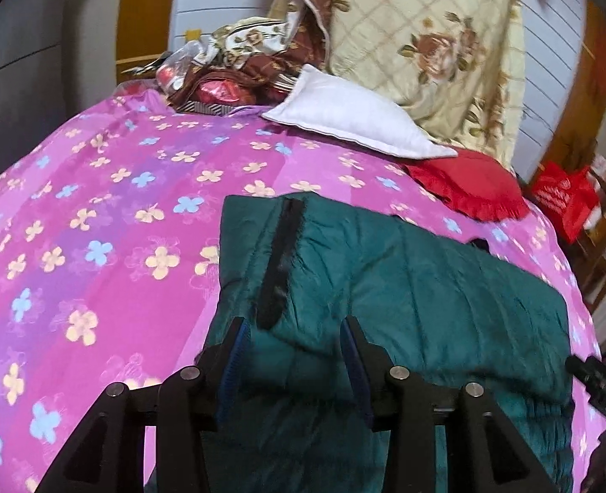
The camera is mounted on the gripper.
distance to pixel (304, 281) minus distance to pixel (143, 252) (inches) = -3
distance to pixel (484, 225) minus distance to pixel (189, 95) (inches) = -8
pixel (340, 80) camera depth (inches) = 24
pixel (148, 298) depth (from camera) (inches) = 8
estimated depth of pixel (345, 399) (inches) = 6
